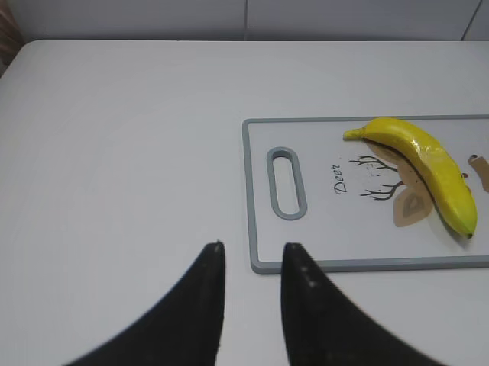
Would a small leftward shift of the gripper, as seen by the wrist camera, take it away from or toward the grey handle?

away from

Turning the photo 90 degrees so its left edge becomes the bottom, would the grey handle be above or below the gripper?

above

